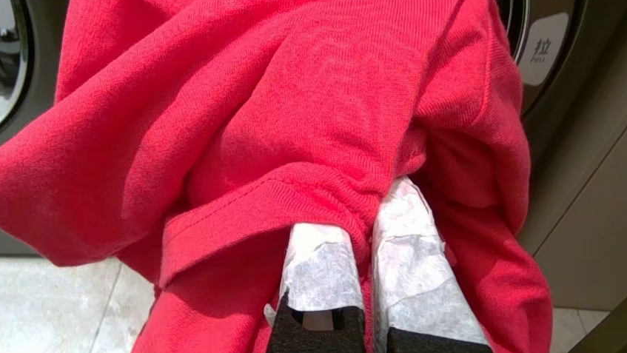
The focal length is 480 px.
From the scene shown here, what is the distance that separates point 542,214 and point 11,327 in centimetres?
99.9

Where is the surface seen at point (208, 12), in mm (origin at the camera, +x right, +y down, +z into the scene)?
(-30, -46, 140)

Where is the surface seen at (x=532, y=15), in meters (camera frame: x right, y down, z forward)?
(0.267, -0.197, 0.595)

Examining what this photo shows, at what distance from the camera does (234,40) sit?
0.145m

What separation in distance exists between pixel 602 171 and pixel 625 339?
13.78 inches

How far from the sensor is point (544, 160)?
817 mm

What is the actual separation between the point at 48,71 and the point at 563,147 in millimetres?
795

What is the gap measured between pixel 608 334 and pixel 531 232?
1.271 feet

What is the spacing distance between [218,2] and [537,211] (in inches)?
32.92

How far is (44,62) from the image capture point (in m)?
0.685

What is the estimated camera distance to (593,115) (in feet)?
2.389

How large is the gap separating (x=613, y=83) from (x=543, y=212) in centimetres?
25.7

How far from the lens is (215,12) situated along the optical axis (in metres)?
0.140

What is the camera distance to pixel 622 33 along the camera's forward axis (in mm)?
650

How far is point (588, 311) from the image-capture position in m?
1.049

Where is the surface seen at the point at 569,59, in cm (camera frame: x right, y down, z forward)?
(33.9, -15.5, 64.4)

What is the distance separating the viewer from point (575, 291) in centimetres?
99.2

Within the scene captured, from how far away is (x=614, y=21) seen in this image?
2.021ft
